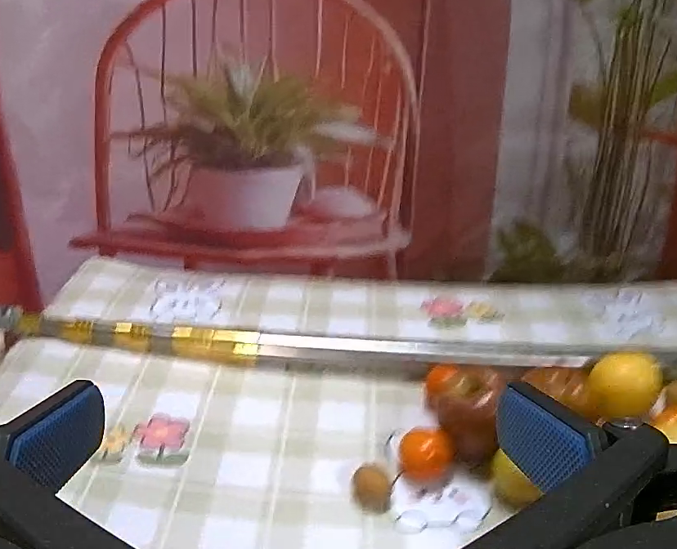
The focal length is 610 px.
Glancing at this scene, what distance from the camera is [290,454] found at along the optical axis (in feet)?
1.41

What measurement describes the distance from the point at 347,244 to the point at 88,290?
0.35 meters

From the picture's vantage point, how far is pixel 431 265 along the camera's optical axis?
84.9cm

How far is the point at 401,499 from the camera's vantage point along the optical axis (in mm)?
396

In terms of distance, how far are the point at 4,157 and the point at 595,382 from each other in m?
0.74

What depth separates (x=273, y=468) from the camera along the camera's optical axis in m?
0.42

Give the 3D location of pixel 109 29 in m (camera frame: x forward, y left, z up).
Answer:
(0.652, 0.272, 0.292)

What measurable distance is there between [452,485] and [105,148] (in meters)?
0.59

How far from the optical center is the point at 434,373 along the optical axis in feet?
1.53

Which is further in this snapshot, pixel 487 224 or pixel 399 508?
pixel 487 224

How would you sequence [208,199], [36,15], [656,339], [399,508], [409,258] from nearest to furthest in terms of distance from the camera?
[399,508] < [656,339] < [36,15] < [208,199] < [409,258]

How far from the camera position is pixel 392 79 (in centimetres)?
71.1

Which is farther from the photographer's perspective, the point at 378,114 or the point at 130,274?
the point at 378,114

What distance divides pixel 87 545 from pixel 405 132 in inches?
28.54

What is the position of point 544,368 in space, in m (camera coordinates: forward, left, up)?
(0.435, -0.153, -0.070)

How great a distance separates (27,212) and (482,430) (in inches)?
26.14

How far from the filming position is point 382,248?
32.60 inches

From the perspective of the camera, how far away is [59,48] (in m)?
0.66

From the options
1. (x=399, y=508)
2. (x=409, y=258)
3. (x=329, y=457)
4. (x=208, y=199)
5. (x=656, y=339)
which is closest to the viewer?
(x=399, y=508)

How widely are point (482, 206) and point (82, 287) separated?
1.691 ft

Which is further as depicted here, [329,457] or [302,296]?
[302,296]

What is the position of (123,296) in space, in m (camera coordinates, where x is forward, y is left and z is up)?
(0.610, 0.224, -0.024)

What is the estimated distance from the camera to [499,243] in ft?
2.73
